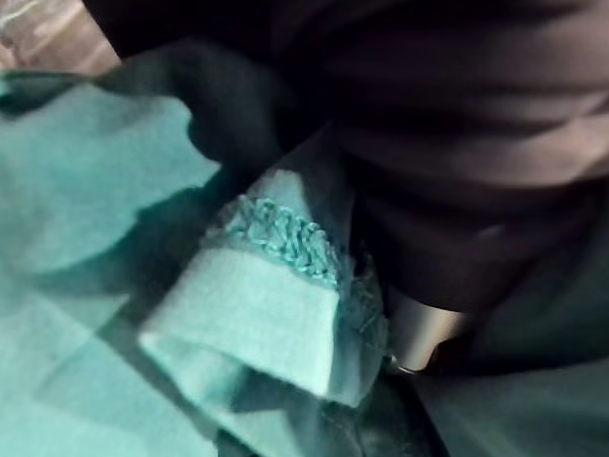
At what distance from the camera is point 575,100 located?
0.06 meters

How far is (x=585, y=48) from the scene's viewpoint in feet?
0.20

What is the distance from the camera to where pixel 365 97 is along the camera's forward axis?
2.77 inches

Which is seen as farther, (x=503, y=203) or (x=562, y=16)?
(x=503, y=203)

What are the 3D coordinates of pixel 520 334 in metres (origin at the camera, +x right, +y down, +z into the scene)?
(0.052, 0.025, 0.071)

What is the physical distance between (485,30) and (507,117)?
1.9cm

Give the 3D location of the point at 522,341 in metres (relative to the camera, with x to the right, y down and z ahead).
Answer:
(0.052, 0.027, 0.071)

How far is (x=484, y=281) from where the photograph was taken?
7.3 centimetres

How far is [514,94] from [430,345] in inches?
2.56

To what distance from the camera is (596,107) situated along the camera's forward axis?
0.07 m

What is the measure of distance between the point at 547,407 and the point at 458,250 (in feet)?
0.15

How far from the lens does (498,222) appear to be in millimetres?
67

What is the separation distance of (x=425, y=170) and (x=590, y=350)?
0.178 ft

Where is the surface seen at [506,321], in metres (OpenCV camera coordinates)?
(0.050, 0.023, 0.073)

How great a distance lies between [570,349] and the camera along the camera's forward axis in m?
0.07

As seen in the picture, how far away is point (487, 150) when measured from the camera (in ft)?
0.23

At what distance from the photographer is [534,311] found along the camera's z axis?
0.08m

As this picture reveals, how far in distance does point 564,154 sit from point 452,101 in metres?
0.03

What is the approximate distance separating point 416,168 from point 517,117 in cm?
2.3
